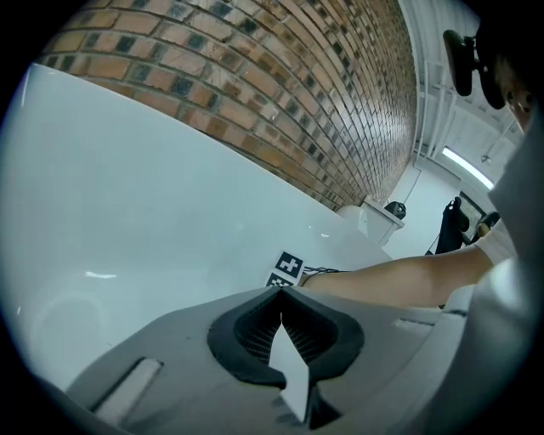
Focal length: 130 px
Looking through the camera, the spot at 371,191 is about 123 cm away.
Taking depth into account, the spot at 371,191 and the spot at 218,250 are 158 cm apart.
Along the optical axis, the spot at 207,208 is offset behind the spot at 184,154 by 8 cm.
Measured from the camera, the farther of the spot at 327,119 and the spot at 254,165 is the spot at 327,119.
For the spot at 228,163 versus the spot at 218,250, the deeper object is the spot at 218,250.
